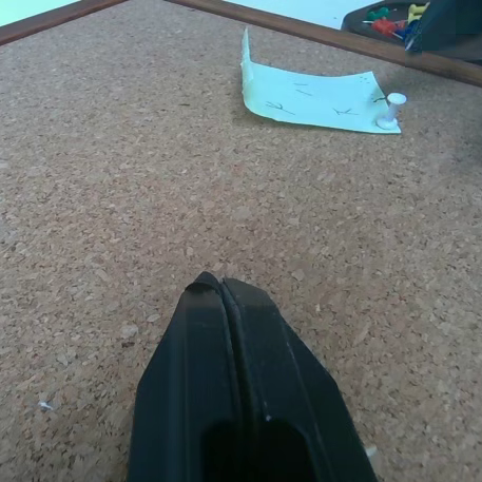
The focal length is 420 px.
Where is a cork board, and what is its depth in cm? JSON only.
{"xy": [45, 184], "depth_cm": 14.0}
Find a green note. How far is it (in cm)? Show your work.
Location: (348, 102)
Endpoints: (242, 69), (381, 115)
Size in pixels = √((381 - 242)² + (115 - 69)²) = 146 px
Actual size ≈ 6.5 cm
Distance = focal length × actual size / size in pixels = 420 × 6.5 / 146 = 18.7 cm
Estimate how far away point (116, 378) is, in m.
0.094
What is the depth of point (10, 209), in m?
0.131
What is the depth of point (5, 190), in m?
0.138
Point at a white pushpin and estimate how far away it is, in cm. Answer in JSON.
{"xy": [386, 121], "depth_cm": 16.6}
